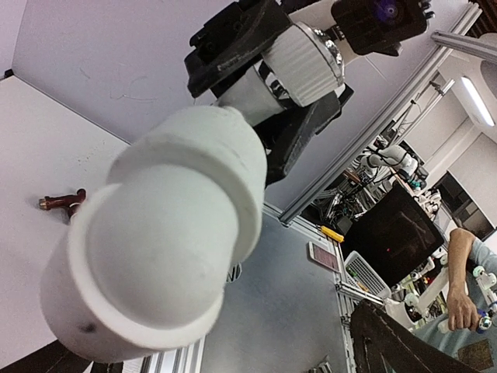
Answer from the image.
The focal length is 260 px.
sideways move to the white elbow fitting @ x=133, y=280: 1.9 cm left
